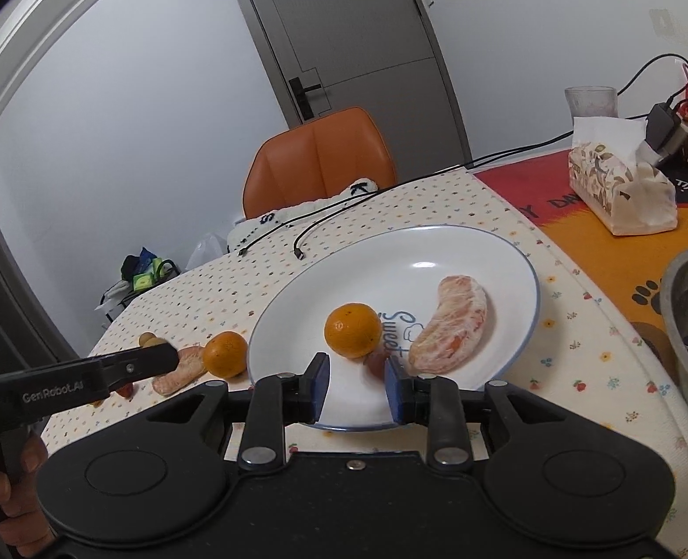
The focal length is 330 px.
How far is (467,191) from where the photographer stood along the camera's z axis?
0.429 meters

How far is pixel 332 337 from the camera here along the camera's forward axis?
8.75 inches

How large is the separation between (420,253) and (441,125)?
5.204 ft

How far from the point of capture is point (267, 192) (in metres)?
0.930

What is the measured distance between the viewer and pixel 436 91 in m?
1.483

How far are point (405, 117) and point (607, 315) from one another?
1.646 meters

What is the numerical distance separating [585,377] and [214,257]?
1.700 meters

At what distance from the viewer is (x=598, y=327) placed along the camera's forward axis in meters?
0.164

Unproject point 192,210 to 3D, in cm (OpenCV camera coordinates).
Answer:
(-89.1, -40.4, 175.3)

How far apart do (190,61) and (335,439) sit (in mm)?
1904

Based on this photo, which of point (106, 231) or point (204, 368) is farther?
point (106, 231)

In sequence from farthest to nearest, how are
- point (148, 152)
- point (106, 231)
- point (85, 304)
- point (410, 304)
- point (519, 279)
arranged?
point (85, 304)
point (106, 231)
point (148, 152)
point (410, 304)
point (519, 279)

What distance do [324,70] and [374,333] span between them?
1631 millimetres

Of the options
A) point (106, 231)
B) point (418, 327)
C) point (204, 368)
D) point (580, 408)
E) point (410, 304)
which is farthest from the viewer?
point (106, 231)

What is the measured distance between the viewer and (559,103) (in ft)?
2.375

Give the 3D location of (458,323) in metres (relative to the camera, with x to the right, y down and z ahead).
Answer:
(0.070, 0.027, 0.190)

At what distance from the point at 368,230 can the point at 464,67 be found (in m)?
1.328

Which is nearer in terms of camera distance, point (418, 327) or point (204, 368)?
point (418, 327)

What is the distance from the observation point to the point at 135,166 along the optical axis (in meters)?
1.585

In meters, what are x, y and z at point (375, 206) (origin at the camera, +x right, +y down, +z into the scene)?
(0.049, -0.114, 0.504)

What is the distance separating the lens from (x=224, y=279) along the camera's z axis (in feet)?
1.581

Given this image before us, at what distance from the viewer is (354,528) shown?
0.129 ft

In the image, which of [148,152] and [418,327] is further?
[148,152]
